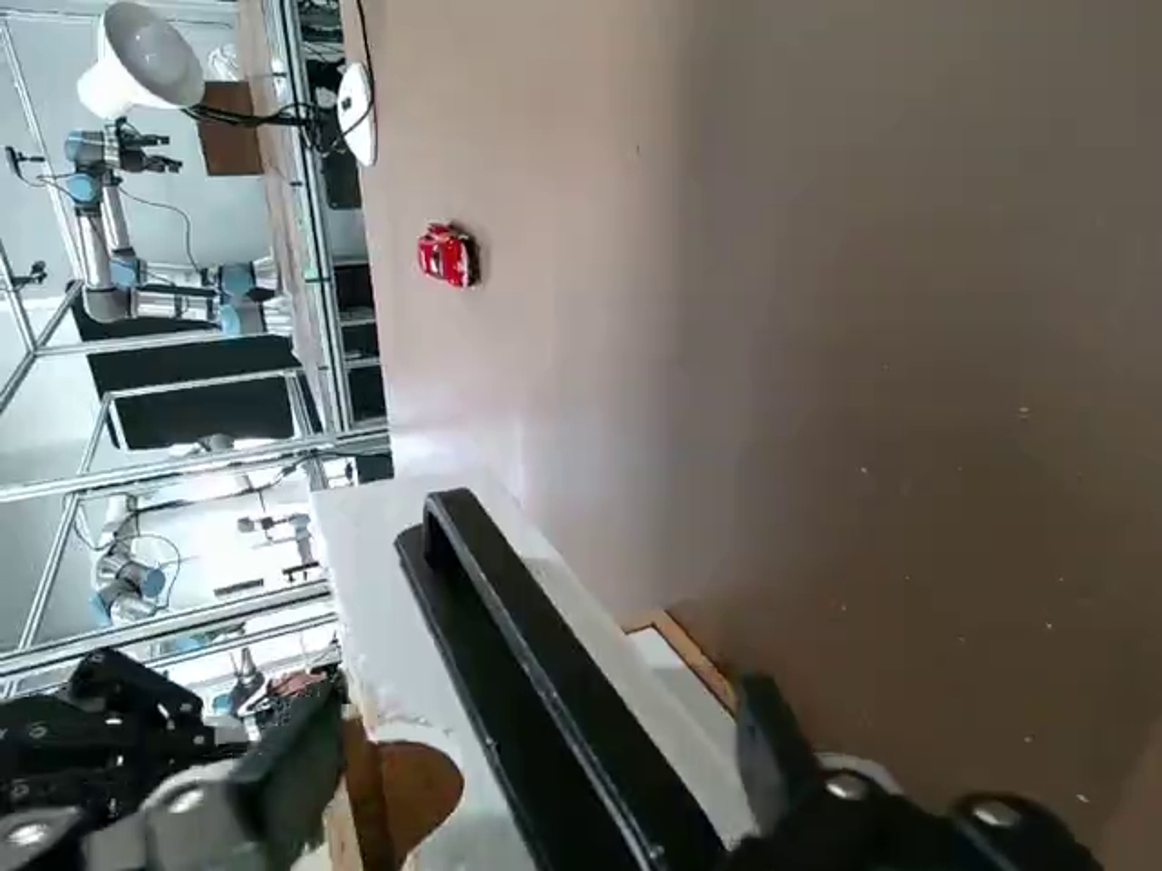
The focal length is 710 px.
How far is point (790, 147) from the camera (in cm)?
26.6
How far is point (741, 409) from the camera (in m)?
0.323
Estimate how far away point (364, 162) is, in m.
1.032
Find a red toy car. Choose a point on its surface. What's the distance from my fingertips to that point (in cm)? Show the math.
Where the fingertips would meet: pixel (544, 684), depth ≈ 15.6 cm
Red toy car: pixel (449, 258), depth ≈ 66.5 cm
Forward = object depth - fingertip depth = 66.5 - 15.6 = 50.9 cm
Right of the fingertips ≈ -11.8 cm
Down from the fingertips ≈ -22.5 cm
Total distance = √(forward² + right² + down²) = √(50.9² + (-11.8)² + (-22.5)²) = 56.9 cm
